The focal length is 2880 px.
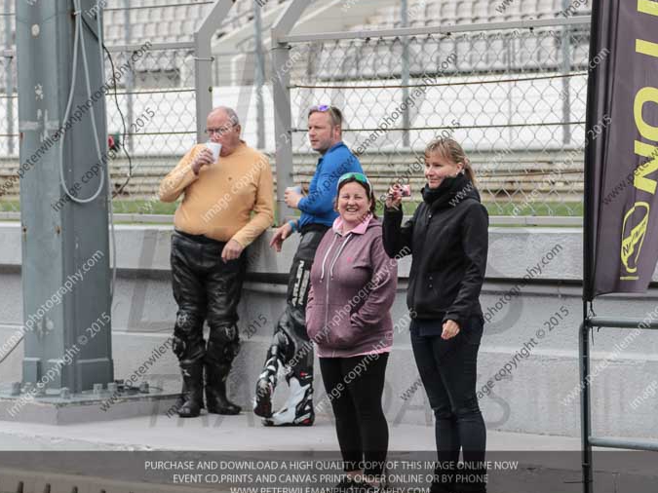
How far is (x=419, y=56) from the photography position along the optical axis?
19.3 metres

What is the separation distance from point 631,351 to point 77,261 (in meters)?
4.10

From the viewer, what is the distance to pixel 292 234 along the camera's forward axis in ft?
63.1

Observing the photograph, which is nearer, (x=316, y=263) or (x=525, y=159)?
(x=316, y=263)

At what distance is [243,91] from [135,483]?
15.2 metres

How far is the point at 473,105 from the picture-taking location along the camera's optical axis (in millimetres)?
18735

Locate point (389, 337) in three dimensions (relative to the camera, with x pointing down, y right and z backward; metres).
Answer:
(0.47, 0.31, -14.94)

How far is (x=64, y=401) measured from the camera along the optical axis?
61.2 feet

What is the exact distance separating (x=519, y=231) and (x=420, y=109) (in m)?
1.66

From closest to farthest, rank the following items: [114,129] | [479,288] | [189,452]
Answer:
1. [479,288]
2. [189,452]
3. [114,129]

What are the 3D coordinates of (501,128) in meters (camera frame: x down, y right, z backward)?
(-0.75, 1.10, -18.27)

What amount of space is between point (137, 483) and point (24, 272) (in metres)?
4.25

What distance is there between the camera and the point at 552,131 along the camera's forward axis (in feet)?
59.2

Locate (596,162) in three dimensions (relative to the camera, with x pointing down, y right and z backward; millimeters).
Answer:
(-362, 1147, -12351)

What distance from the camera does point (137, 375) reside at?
68.5ft

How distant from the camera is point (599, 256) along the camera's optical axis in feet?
41.3

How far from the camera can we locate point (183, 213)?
19064 millimetres

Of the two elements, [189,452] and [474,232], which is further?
[189,452]

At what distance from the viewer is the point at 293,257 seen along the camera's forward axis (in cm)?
1864

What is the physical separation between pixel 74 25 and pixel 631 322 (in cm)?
736

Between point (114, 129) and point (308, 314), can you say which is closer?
point (308, 314)

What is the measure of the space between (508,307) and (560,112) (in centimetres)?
129

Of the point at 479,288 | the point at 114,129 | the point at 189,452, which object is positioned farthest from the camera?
the point at 114,129
